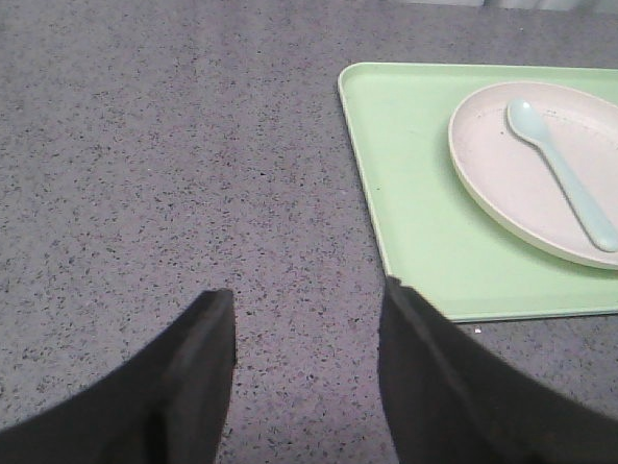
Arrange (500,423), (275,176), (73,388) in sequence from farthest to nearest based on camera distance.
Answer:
(275,176)
(73,388)
(500,423)

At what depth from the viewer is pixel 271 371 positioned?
297 millimetres

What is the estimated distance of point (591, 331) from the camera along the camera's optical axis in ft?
1.118

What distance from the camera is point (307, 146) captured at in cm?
41.3

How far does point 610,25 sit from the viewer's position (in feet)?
1.985

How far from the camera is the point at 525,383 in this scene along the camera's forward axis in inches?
3.07

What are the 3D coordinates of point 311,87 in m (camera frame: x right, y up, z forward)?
(0.002, 0.133, 0.462)

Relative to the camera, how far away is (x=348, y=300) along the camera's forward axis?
1.086 ft

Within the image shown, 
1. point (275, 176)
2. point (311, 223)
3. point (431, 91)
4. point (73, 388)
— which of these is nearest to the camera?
point (73, 388)

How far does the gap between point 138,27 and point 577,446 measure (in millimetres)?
516

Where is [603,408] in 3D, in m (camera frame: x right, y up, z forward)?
(0.173, -0.103, 0.309)

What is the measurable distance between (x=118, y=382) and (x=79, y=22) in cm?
49.5

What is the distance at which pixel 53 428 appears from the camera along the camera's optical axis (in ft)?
0.218

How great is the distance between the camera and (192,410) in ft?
0.283

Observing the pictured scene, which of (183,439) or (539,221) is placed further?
(539,221)

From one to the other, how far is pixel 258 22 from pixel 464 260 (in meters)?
0.325

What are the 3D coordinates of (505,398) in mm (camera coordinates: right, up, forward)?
(27, -23, 73)

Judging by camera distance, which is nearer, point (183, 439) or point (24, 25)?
point (183, 439)

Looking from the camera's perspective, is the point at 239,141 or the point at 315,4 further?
the point at 315,4

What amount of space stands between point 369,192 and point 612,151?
0.773 feet

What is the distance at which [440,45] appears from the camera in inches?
20.98

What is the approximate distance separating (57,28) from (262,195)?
0.273 metres

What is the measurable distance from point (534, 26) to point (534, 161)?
0.803 feet
